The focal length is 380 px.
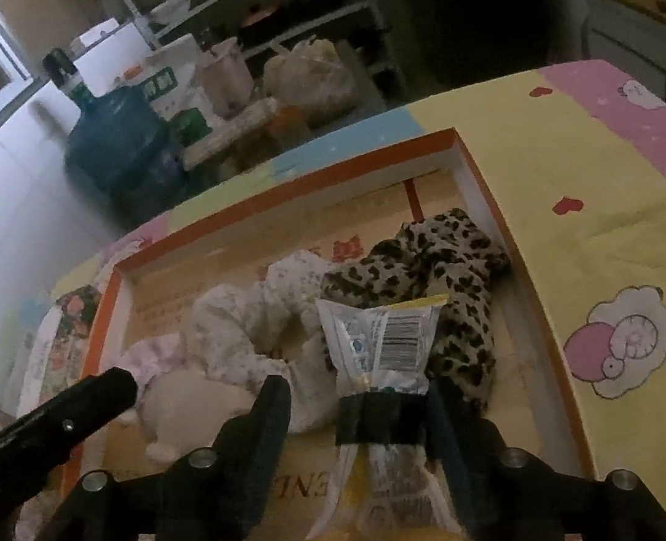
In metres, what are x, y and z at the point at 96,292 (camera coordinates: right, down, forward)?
(-0.200, 0.016, 0.275)

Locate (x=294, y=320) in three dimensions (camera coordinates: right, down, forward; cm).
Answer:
(-2.1, 2.7, 20.4)

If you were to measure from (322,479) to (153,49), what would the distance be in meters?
1.914

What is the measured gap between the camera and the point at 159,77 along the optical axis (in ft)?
3.342

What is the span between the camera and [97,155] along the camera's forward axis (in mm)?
807

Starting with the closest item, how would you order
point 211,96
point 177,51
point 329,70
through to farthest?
point 329,70 < point 177,51 < point 211,96

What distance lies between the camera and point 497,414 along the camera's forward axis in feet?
0.466

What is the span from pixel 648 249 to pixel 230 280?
264mm

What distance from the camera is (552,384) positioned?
0.129m

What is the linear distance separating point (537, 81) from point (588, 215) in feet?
0.565

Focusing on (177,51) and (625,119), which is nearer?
(625,119)

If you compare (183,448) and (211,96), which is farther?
(211,96)

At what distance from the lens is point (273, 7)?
4.924 feet

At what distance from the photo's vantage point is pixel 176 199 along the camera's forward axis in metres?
0.957

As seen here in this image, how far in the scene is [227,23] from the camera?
158.2cm

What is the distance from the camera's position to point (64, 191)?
78.5cm

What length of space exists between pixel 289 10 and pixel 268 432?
191.1cm

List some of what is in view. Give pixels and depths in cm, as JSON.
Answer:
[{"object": "taped snack packet", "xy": [383, 358], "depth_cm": 13.9}, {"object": "leopard-print cloth", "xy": [451, 272], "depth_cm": 16.1}]
